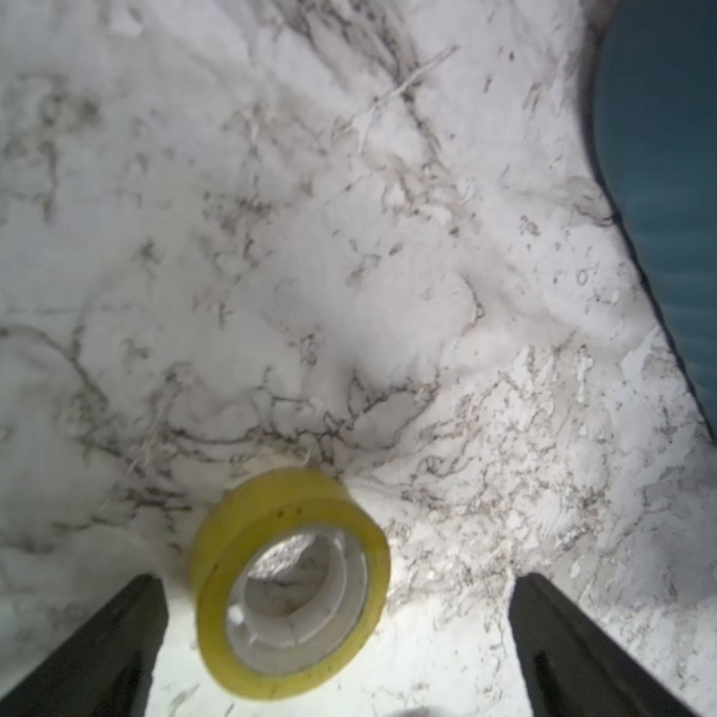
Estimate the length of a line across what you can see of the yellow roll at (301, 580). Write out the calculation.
Actual size ~ 4.6 cm
Edges: (194, 596), (389, 568)
Apparent size = sqrt((389 - 194)**2 + (596 - 568)**2) = 197 px
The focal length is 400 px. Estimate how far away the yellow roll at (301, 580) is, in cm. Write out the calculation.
Distance = focal length * actual size / apparent size = 400 * 4.6 / 197 = 9.3 cm
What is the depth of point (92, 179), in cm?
7.7
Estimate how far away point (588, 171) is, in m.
0.131
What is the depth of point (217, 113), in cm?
8.4
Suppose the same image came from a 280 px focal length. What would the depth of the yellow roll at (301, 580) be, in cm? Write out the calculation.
Distance = focal length * actual size / apparent size = 280 * 4.6 / 197 = 6.5 cm
